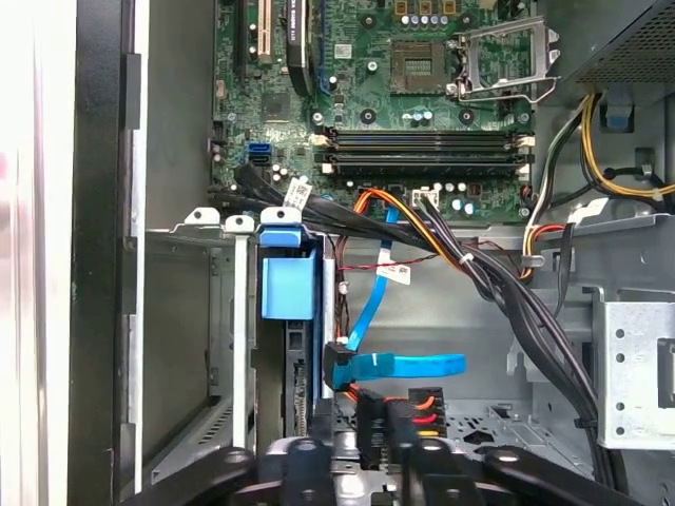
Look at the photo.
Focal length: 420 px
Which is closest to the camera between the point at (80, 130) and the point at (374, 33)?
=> point at (80, 130)
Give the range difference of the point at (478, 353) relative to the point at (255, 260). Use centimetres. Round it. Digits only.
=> 15
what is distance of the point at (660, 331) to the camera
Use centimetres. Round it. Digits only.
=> 17
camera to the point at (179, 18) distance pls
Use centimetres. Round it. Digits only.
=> 26
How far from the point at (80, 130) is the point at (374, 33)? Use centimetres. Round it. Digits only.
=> 24
